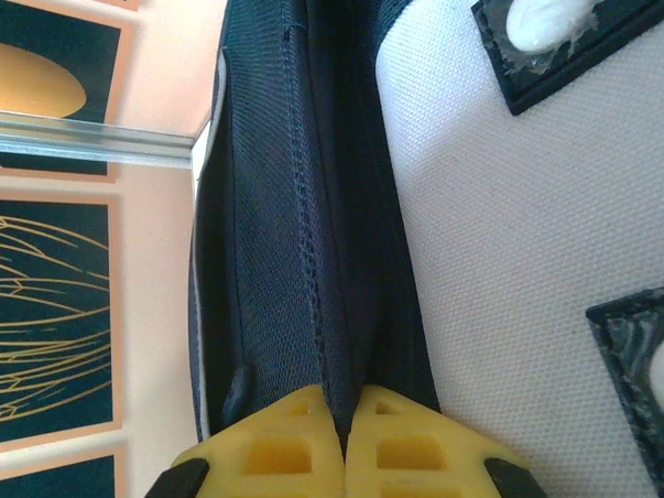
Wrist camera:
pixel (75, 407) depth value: 55.9 cm.
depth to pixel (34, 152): 59.0 cm.
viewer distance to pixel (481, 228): 7.9 cm.
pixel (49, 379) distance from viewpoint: 55.2 cm.
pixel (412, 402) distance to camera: 8.1 cm.
